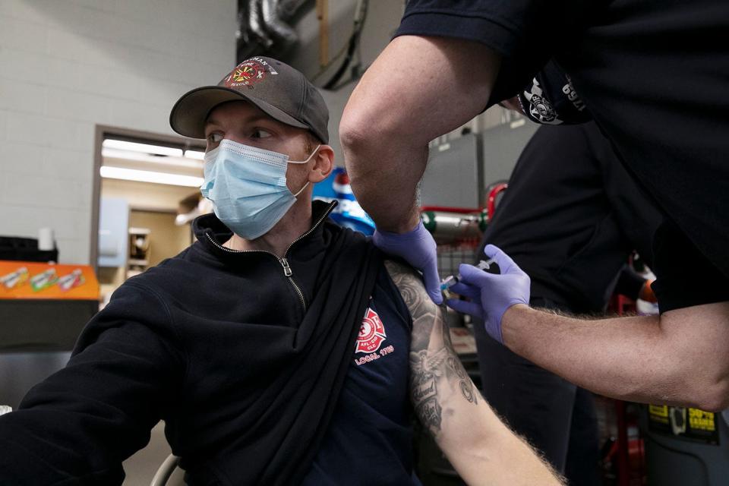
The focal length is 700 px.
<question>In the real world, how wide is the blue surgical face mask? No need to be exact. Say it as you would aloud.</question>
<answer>one hundred eighty-five millimetres</answer>
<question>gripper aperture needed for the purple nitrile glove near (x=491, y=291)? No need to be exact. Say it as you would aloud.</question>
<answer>one hundred one millimetres</answer>
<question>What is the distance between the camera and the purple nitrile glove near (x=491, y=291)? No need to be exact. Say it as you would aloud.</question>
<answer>one thousand thirty-two millimetres</answer>
